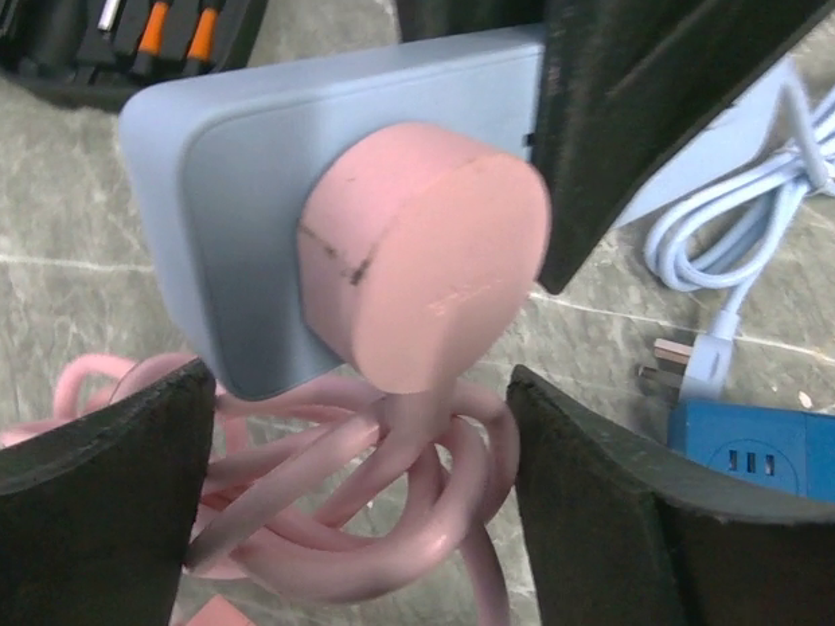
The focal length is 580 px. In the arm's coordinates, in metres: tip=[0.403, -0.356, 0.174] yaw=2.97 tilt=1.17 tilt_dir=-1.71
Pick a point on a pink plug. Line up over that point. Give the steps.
Pink plug: pixel (424, 222)
Where the gripper would land: (362, 375)
Error right in the picture ≈ 0.016 m
Error up in the picture ≈ 0.005 m
Picture right, in the arm's axes = (cos(yaw), sin(yaw)) = (cos(2.97), sin(2.97)) = (-0.985, 0.171)
Picture up, in the arm's axes = (-sin(yaw), cos(yaw)) = (-0.171, -0.985)
Move = error right × picture right + error up × picture up = 0.016 × (-0.985, 0.171) + 0.005 × (-0.171, -0.985) = (-0.017, -0.002) m
Target = tip + move = (0.403, -0.356) + (-0.017, -0.002) = (0.386, -0.358) m
Distance to move = √((-0.017)² + (-0.002)²) = 0.017 m
Lined up before moving (within 0.02 m)? 0.017 < 0.02, so yes
